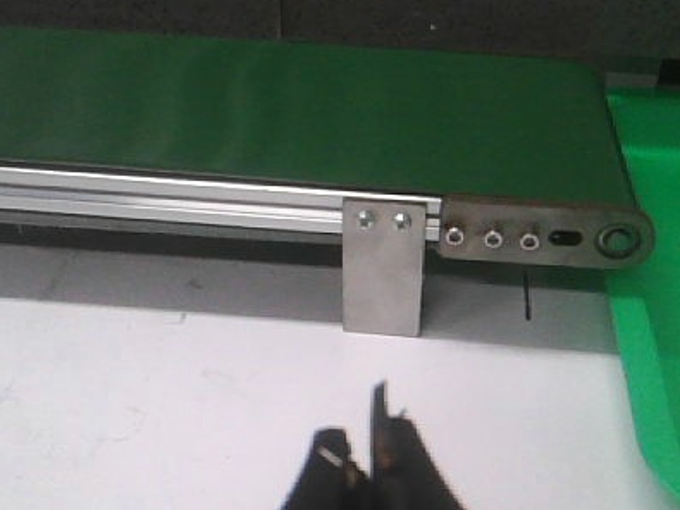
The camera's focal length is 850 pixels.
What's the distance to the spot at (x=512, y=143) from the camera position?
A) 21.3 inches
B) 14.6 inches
B
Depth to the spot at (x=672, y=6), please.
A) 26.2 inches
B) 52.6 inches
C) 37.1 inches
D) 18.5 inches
D
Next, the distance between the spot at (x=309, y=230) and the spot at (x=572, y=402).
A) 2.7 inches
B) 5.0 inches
B
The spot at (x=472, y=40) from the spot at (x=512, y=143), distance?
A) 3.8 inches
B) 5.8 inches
B
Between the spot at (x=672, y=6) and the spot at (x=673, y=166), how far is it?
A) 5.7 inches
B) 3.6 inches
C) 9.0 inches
B
